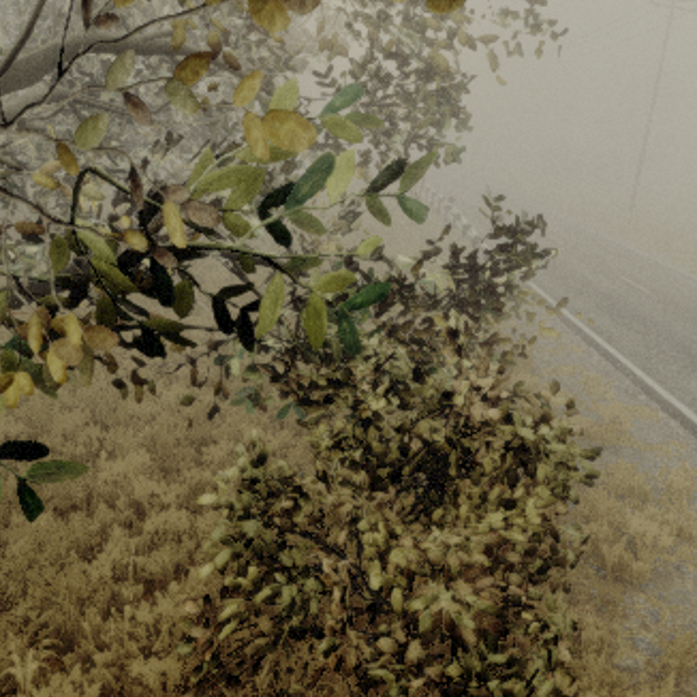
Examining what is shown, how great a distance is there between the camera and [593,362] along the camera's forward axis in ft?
46.9

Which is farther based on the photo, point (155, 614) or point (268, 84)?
point (268, 84)

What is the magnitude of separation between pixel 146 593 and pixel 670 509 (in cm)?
652

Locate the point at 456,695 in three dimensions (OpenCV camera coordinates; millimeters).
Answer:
(714, 2179, 4394)

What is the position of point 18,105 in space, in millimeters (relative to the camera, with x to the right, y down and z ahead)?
(-3361, -2560, 7606)

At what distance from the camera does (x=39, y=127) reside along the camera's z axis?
805 cm

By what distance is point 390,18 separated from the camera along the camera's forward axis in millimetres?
7222

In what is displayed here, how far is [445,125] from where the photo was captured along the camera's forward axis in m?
8.80

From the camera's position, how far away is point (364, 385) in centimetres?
509

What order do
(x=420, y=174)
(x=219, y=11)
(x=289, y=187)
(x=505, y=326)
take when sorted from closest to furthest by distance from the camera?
(x=420, y=174) → (x=289, y=187) → (x=219, y=11) → (x=505, y=326)

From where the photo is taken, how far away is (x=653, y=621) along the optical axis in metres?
6.91

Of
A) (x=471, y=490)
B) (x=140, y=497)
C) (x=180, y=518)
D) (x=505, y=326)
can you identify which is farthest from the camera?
(x=505, y=326)

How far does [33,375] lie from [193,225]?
0.72m

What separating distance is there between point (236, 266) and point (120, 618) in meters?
3.49

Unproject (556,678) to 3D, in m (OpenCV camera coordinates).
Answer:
(1.35, 2.09, 4.32)

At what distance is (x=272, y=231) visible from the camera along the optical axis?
2.33 meters

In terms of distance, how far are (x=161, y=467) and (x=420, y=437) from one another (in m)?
5.38

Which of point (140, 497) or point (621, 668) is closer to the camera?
point (621, 668)

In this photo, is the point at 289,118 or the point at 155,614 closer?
the point at 289,118

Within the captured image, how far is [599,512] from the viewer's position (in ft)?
26.7

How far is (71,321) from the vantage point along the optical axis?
2078 mm

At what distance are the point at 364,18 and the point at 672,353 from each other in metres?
10.6
